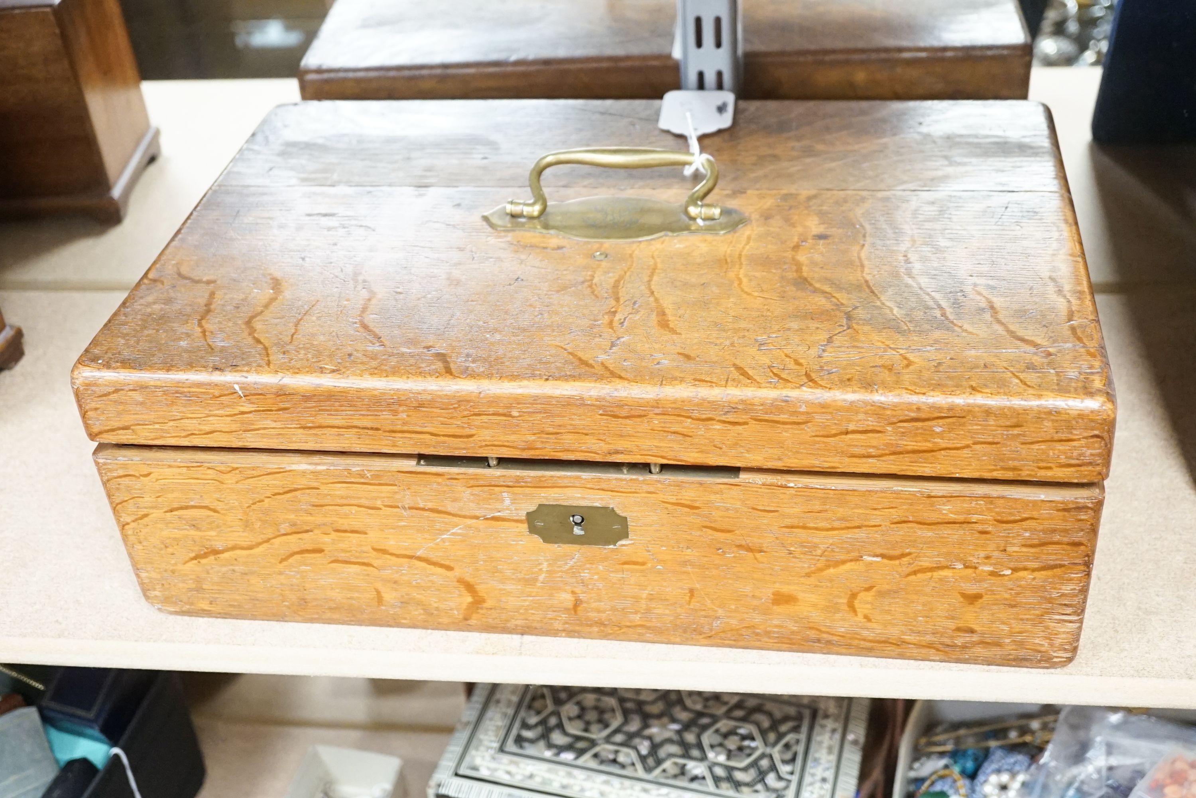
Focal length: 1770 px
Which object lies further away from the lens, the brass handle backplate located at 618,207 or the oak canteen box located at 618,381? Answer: I think the brass handle backplate.
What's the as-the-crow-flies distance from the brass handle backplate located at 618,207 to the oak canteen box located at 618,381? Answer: Straight line: 6.0 in.
